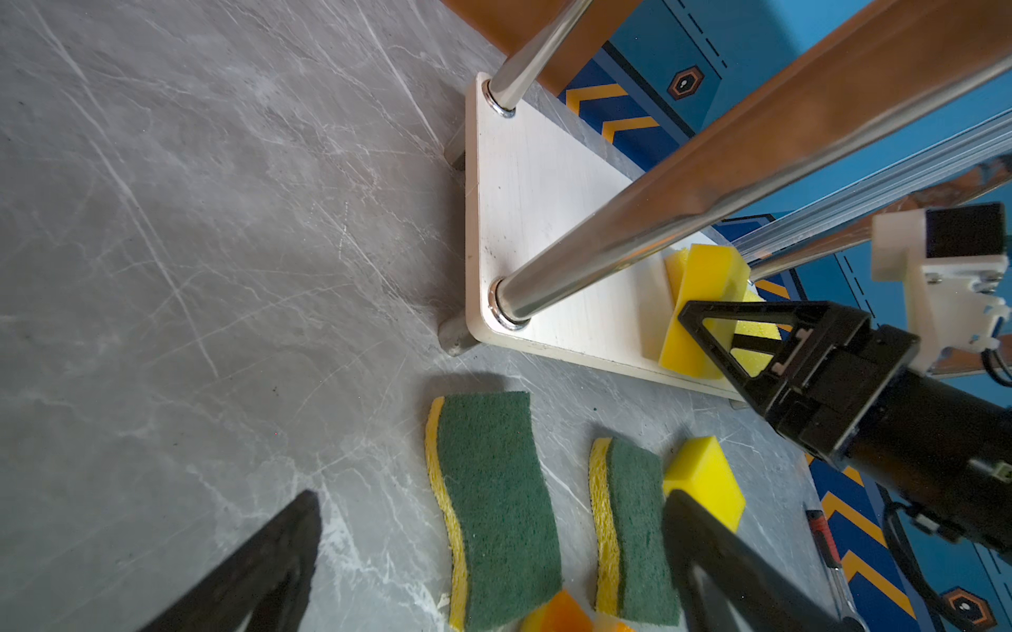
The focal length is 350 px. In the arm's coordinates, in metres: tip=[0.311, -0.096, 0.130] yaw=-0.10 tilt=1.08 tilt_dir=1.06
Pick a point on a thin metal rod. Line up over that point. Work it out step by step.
Thin metal rod: pixel (912, 53)
Going straight down, the gripper lands at: (347, 511)
Offset right in the picture ≈ 0.044 m
Offset up in the picture ≈ 0.090 m
Picture right, in the arm's axes = (cos(yaw), sin(yaw)) = (cos(-0.10), sin(-0.10)) = (0.995, -0.100)
Picture up, in the arm's axes = (-sin(yaw), cos(yaw)) = (0.100, 0.995)
Move = offset right × picture right + offset up × picture up = 0.044 × (0.995, -0.100) + 0.090 × (0.100, 0.995) = (0.053, 0.085) m
Goal = tip + move = (0.311, -0.096) + (0.053, 0.085) = (0.364, -0.011) m
Distance to move = √(0.053² + 0.085²) = 0.100 m
Lined up before the move (within 0.02 m)? 0.100 ≥ 0.02, so no
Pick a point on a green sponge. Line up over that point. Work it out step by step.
Green sponge: pixel (490, 490)
Going straight down, the gripper lands at: (347, 511)
Offset right in the picture ≈ 0.069 m
Offset up in the picture ≈ 0.009 m
Picture right, in the arm's axes = (cos(yaw), sin(yaw)) = (cos(-0.10), sin(-0.10)) = (0.995, -0.100)
Picture up, in the arm's axes = (-sin(yaw), cos(yaw)) = (0.100, 0.995)
Move = offset right × picture right + offset up × picture up = 0.069 × (0.995, -0.100) + 0.009 × (0.100, 0.995) = (0.070, 0.002) m
Goal = tip + move = (0.311, -0.096) + (0.070, 0.002) = (0.381, -0.094) m
Distance to move = √(0.070² + 0.002²) = 0.070 m
Lined up before the move (within 0.02 m)? 0.070 ≥ 0.02, so no
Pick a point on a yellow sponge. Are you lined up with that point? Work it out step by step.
Yellow sponge: pixel (701, 472)
Going straight down, the gripper lands at: (347, 511)
Offset right in the picture ≈ 0.308 m
Offset up in the picture ≈ 0.025 m
Picture right, in the arm's axes = (cos(yaw), sin(yaw)) = (cos(-0.10), sin(-0.10)) = (0.995, -0.100)
Picture up, in the arm's axes = (-sin(yaw), cos(yaw)) = (0.100, 0.995)
Move = offset right × picture right + offset up × picture up = 0.308 × (0.995, -0.100) + 0.025 × (0.100, 0.995) = (0.309, -0.006) m
Goal = tip + move = (0.311, -0.096) + (0.309, -0.006) = (0.620, -0.102) m
Distance to move = √(0.309² + (-0.006)²) = 0.309 m
Lined up (within 0.02 m)? 0.309 ≥ 0.02, so no
